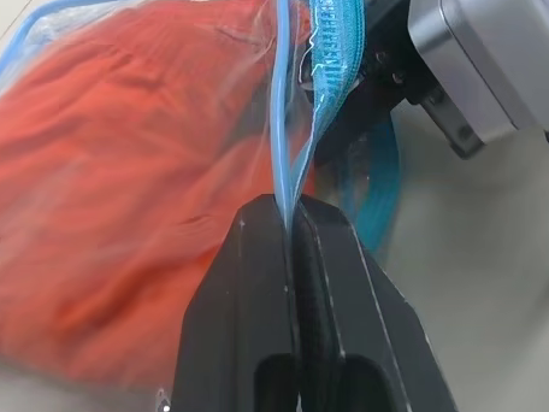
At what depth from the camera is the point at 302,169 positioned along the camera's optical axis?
9.2 centimetres

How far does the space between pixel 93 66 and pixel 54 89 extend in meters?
0.020

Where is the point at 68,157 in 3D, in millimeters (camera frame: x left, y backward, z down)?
(81, -182, -19)

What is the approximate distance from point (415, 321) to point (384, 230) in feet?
0.446

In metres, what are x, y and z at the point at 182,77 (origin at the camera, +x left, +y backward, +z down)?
(0.037, -0.188, -0.052)

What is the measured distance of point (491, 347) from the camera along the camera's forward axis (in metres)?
0.173

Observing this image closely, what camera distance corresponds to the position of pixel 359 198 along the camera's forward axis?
0.653 ft

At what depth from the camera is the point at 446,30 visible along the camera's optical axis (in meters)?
0.116

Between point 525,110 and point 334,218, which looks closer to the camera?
point 334,218

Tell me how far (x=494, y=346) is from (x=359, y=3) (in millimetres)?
131

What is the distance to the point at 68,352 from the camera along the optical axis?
0.160 metres

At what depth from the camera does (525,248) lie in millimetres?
189

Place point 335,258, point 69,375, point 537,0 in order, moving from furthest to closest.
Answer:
point 69,375 > point 537,0 > point 335,258

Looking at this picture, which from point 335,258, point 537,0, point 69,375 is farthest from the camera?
point 69,375

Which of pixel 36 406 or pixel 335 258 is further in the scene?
pixel 36 406

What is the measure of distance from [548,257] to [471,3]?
0.117 m

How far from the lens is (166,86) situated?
189 mm

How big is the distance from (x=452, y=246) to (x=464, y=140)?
4.6 centimetres

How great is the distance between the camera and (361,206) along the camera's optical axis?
0.198 meters

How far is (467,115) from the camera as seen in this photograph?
136 mm

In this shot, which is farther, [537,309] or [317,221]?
[537,309]

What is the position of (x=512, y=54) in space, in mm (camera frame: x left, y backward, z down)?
(-57, -114, -36)
